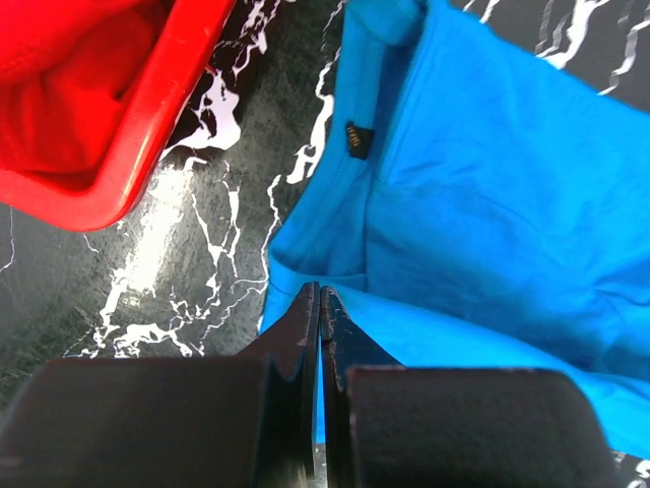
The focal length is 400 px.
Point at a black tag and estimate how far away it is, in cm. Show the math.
Location: (360, 137)
Endpoints: (352, 157), (360, 128)
Size in pixels = √((360 − 352)² + (157 − 128)²) = 30 px
True size ≈ 1.6 cm
Depth = focal length × true size ÷ size in pixels = 400 × 1.6 ÷ 30 = 21.3 cm
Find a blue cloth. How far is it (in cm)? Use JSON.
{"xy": [483, 241], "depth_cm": 24.5}
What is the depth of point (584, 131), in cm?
23.1
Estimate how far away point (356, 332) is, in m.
0.099
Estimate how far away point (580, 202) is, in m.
0.245
